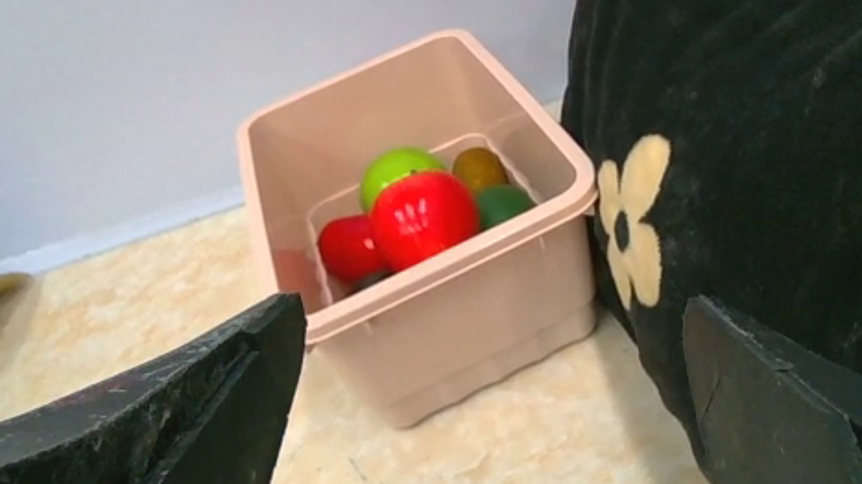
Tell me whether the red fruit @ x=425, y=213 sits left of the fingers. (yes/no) Yes.
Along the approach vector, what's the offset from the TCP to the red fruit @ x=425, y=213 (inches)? Roughly 9.4 inches ahead of the tips.
